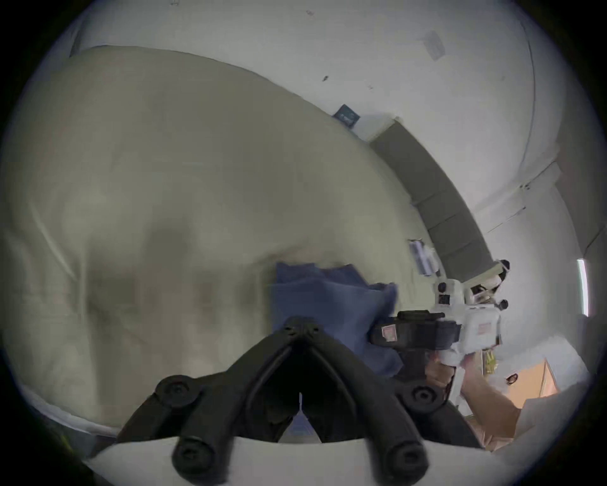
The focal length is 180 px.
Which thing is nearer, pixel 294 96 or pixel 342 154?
pixel 342 154

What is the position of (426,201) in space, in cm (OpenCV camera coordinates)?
(67.2, -23.5, 81.9)

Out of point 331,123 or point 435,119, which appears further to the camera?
point 435,119

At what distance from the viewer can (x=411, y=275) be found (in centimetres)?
48.5

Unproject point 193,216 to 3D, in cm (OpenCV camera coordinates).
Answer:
(-11.4, -2.8, 16.0)

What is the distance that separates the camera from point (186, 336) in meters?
0.11

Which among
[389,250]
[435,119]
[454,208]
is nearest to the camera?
[389,250]

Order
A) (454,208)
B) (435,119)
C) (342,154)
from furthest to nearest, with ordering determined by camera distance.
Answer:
1. (435,119)
2. (454,208)
3. (342,154)

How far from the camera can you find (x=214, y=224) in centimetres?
17.3

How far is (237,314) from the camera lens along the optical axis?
0.15 metres

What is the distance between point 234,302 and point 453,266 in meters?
0.95

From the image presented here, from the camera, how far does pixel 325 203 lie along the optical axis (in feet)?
1.09

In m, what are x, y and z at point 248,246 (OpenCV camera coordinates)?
(-0.061, 0.002, 0.189)

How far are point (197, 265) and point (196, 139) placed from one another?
0.628 feet

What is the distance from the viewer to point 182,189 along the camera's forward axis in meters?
0.16

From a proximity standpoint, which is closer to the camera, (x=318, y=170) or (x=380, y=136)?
(x=318, y=170)

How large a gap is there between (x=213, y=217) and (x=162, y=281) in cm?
8.6

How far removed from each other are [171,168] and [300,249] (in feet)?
0.64

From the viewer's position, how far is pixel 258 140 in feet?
0.97

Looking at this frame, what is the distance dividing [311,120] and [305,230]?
22.10 inches

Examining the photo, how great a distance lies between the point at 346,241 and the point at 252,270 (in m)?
0.19

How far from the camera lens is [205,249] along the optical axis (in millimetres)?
156

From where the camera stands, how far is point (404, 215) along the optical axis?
702 millimetres
